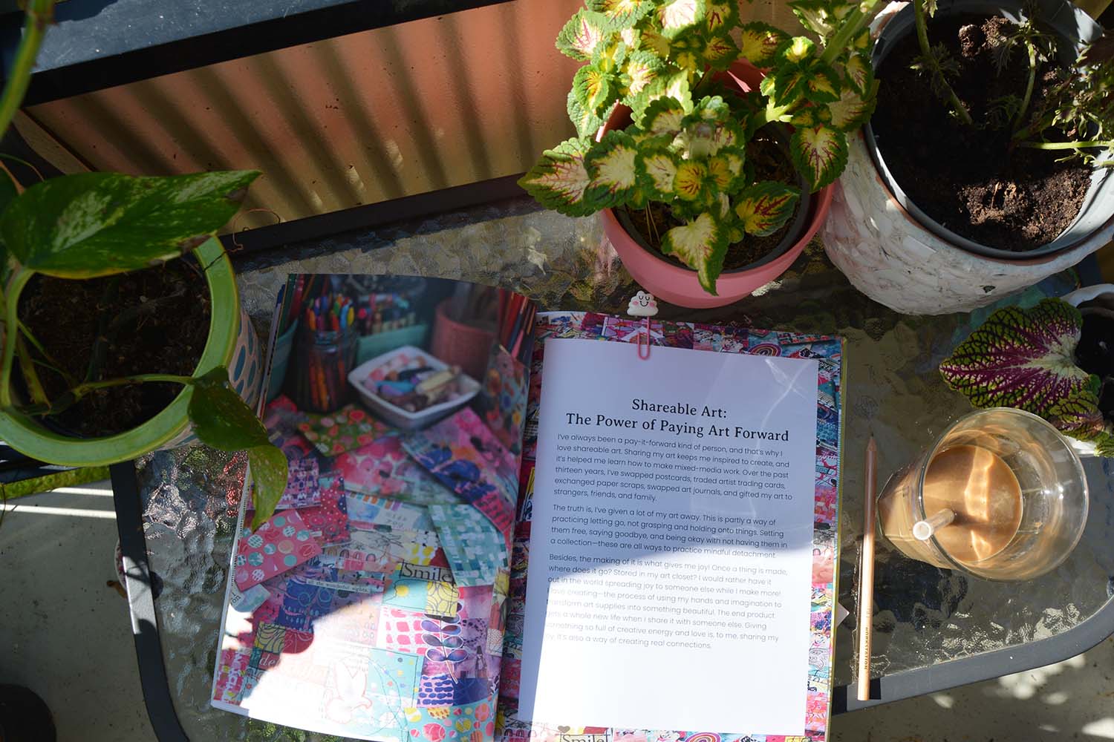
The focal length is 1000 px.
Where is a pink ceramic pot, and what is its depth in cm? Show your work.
Location: (686, 280)
Edges: (664, 300), (762, 73)
Size in pixels = √((762 − 664)² + (300 − 73)²) = 247 px
True size ≈ 15.1 cm
Depth = focal length × true size ÷ size in pixels = 1000 × 15.1 ÷ 247 = 61.1 cm
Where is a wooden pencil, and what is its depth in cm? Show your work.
Location: (866, 572)
Edges: (861, 699), (873, 436)
Size in pixels = √((873 − 861)² + (699 − 436)²) = 263 px
True size ≈ 17.5 cm
Depth = focal length × true size ÷ size in pixels = 1000 × 17.5 ÷ 263 = 66.5 cm
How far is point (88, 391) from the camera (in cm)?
58.5
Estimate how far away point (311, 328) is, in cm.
64.9
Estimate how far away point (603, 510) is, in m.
0.66
